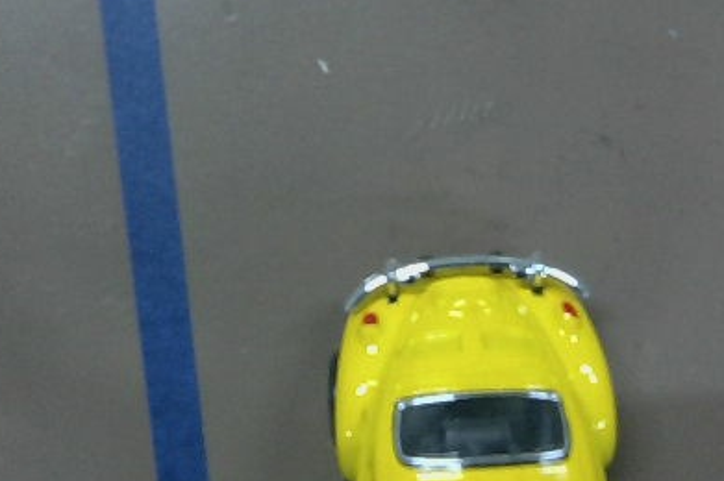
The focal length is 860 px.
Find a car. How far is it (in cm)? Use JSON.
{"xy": [474, 406], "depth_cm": 12.8}
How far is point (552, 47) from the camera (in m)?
0.15
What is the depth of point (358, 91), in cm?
15.5
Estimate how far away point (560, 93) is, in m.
0.15
